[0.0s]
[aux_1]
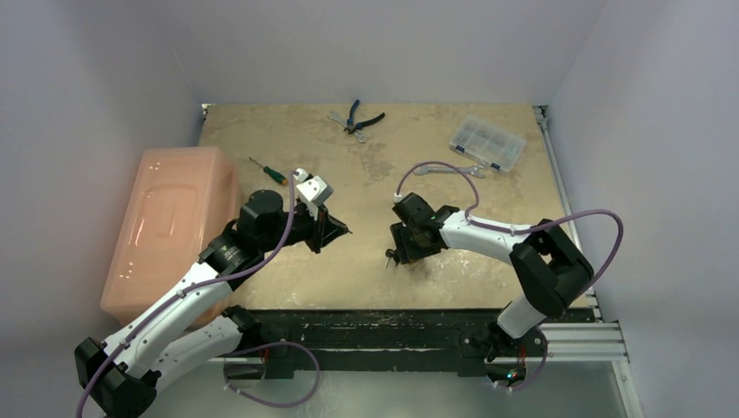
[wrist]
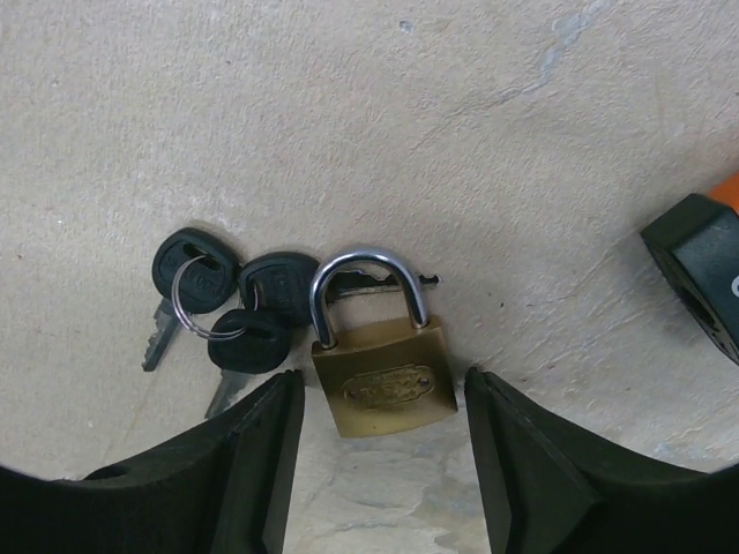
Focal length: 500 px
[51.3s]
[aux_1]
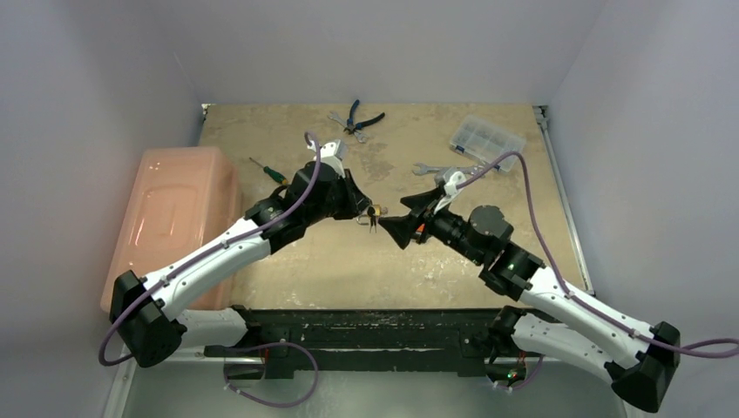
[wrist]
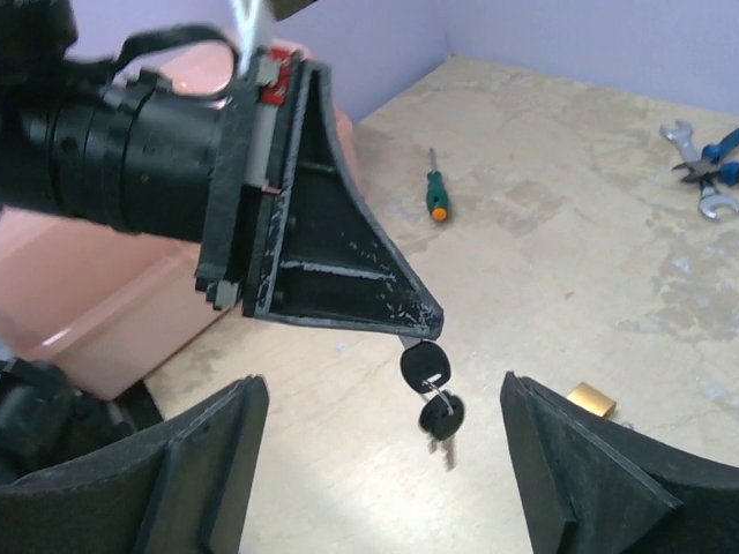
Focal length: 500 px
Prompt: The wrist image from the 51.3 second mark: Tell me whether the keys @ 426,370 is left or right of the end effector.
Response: Right.

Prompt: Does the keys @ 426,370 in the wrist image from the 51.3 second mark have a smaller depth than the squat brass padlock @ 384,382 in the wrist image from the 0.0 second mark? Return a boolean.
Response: False

